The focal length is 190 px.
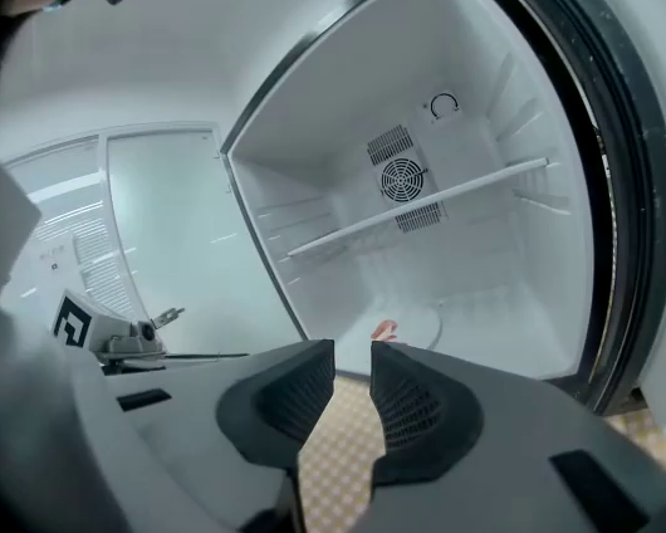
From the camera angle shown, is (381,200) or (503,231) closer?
(503,231)

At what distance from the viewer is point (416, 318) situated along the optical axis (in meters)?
0.33

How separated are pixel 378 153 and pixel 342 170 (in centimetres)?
9.3

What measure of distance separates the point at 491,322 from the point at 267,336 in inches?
63.26

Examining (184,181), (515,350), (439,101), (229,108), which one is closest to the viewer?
(515,350)

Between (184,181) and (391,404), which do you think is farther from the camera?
(184,181)

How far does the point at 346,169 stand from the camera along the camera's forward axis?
15.01 inches

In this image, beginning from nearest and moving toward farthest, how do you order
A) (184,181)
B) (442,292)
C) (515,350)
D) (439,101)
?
(515,350), (439,101), (442,292), (184,181)

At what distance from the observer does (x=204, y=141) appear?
131.7cm

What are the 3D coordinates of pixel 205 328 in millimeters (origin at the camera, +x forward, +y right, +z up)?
(1229, -916, -454)

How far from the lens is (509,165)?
17.5 cm

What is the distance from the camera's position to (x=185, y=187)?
122.5cm

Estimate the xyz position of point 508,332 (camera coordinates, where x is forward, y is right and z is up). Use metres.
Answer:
(0.196, 0.240, -0.098)

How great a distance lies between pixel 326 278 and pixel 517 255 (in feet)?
1.19

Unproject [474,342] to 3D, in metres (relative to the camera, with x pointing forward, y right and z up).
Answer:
(0.222, 0.198, -0.114)

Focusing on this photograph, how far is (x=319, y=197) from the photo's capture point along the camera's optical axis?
407 mm

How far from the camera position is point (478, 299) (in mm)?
292

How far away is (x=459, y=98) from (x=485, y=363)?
0.40m

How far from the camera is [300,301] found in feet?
1.09

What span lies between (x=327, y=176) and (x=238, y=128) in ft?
0.74

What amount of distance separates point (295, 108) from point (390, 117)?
18.0 cm

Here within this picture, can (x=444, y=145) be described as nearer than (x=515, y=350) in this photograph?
No

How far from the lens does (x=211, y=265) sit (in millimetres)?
1330
